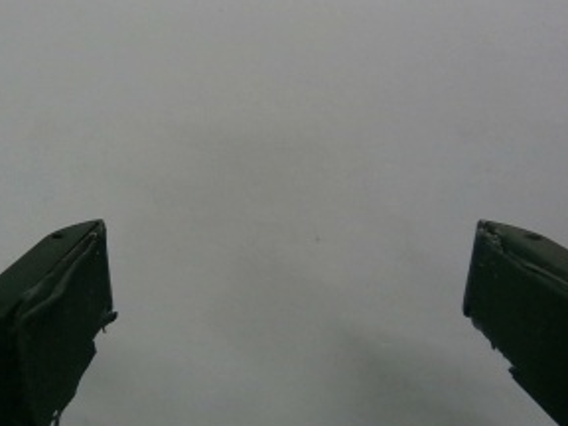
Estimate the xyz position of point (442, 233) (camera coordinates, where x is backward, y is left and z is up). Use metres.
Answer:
(-0.154, -0.055, -0.007)

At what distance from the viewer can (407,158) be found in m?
0.17

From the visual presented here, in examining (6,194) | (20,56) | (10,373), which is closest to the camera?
(10,373)

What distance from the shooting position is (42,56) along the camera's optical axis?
19.7 centimetres

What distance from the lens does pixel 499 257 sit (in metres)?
0.09

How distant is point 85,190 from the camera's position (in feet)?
0.52

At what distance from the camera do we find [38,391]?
63 millimetres

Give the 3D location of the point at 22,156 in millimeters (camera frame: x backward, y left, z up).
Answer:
(-166, 106, 23)

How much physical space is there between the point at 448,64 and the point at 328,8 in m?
0.07

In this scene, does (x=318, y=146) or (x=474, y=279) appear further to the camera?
(x=318, y=146)

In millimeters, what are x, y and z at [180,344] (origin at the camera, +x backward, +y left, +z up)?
(-133, 33, -42)

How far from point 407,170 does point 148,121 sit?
106 mm

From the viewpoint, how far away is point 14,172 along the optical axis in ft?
0.53

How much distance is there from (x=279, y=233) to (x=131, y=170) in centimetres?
6.4

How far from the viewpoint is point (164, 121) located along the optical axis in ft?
0.58

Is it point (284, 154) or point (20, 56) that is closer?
point (284, 154)

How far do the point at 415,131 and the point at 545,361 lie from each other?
115mm

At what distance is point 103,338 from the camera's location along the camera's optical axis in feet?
0.43

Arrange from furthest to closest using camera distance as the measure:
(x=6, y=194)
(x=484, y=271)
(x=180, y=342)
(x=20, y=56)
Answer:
(x=20, y=56) > (x=6, y=194) > (x=180, y=342) > (x=484, y=271)

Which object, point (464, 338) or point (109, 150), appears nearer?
point (464, 338)

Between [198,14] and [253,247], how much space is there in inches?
5.17

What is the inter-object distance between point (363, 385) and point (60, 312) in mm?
93

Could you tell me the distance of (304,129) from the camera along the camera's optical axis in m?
0.17
